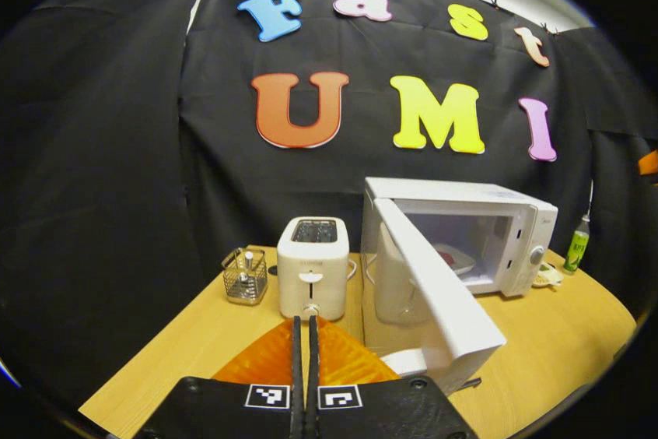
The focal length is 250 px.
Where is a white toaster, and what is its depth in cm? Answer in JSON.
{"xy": [313, 265], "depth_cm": 35.7}
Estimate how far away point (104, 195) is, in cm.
47.5
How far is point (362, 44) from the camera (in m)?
0.633
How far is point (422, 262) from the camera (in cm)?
16.8
